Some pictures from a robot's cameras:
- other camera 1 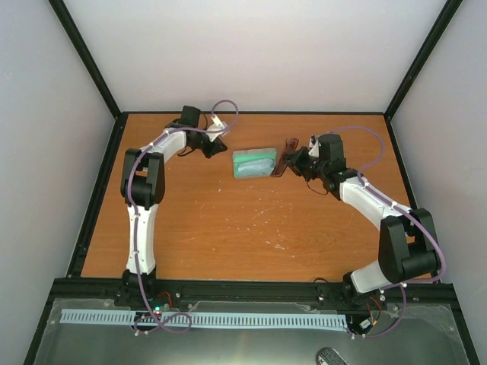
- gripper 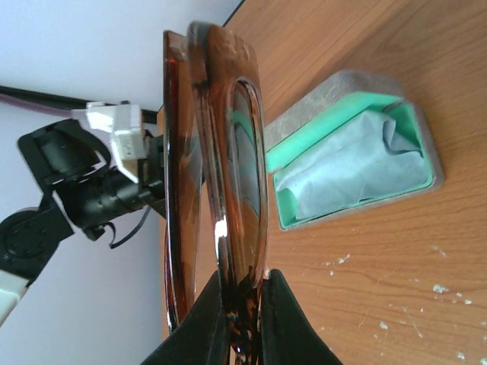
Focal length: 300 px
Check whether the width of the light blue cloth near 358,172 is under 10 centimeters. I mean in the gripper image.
yes

